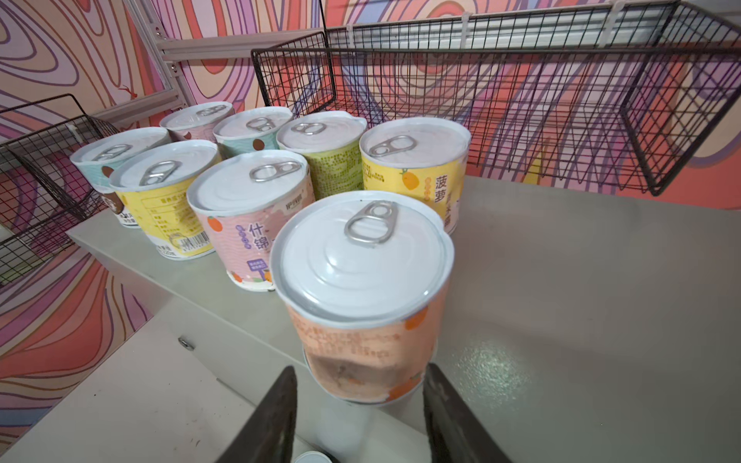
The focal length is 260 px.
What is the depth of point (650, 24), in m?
0.235
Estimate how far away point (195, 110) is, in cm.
29.8
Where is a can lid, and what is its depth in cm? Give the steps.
Position in the image: (361, 256)
Edges: (272, 275), (452, 243)
Size in the image = sqrt((452 - 272)**2 + (275 - 243)**2) = 183 px
Actual size ~ 6.9 cm
Depth = focal length * actual size / size in the image = 260 * 6.9 / 183 = 9.8 cm
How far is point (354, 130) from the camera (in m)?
0.207
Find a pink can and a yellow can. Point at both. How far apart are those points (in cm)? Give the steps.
Pink can: pixel (245, 196), depth ~ 15.2 cm
Yellow can: pixel (415, 150), depth ~ 17.2 cm
Offset in the image plane ~ 10.8 cm
Depth offset = 17.2 - 15.2 = 2.0 cm
Total distance = sqrt(offset in the image plane**2 + depth offset**2) = sqrt(10.8**2 + 2.0**2) = 11.0 cm
